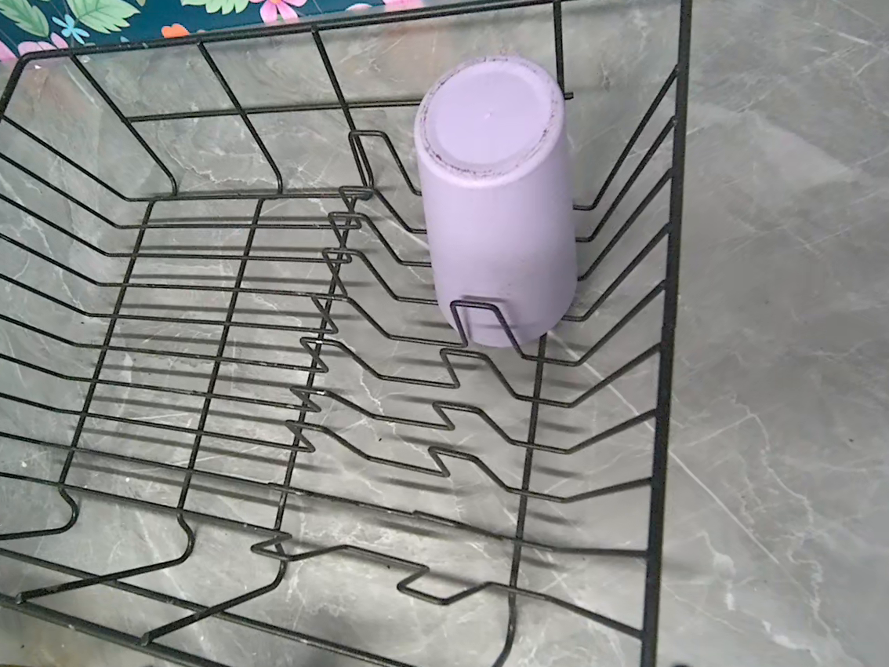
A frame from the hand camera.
Ranking the rack @ (188,442) and the lilac tumbler @ (491,141) by depth, the farther comes out as the rack.
A grasp on the lilac tumbler @ (491,141) requires a jaw opening of about 6.3 centimetres.
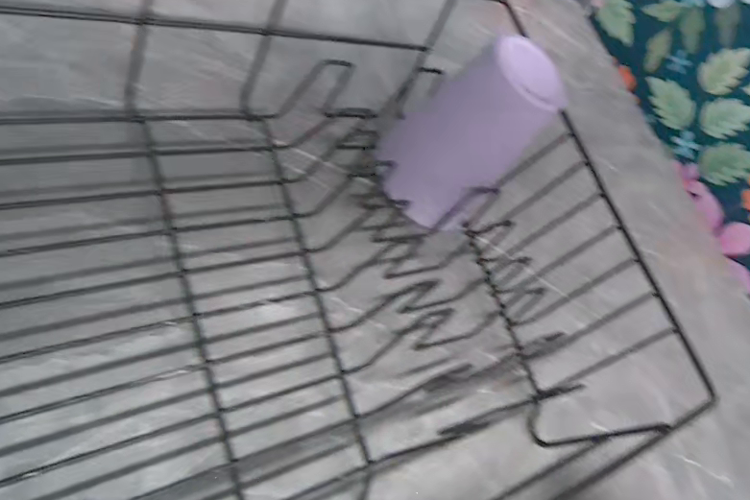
Ranking the rack @ (87,275) and the lilac tumbler @ (452,148) by depth, the farther comes out as the lilac tumbler.
